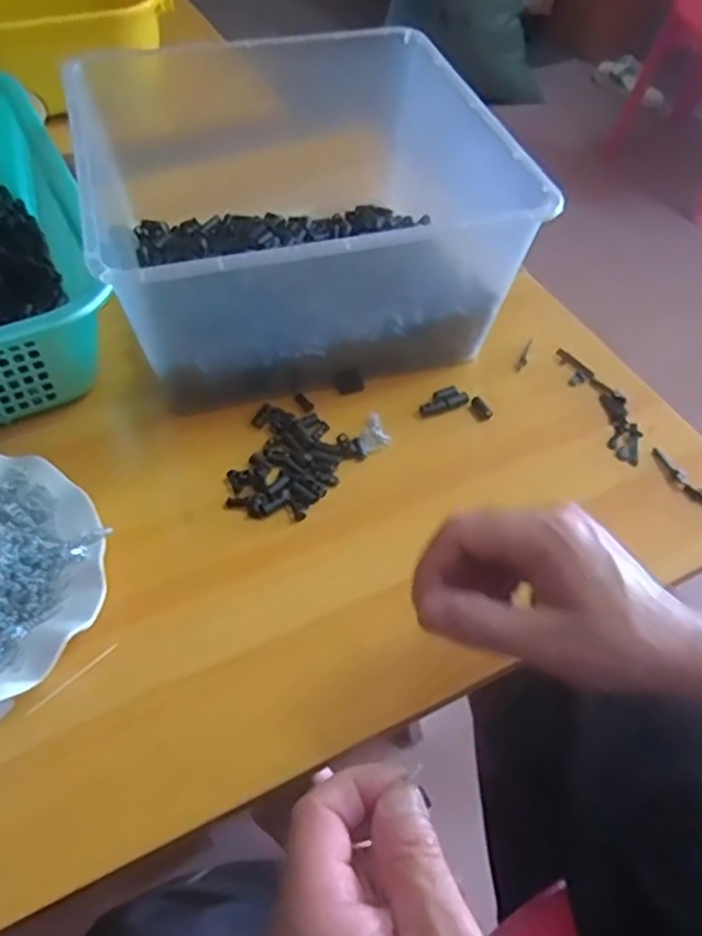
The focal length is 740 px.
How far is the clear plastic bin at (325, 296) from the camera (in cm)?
59.2
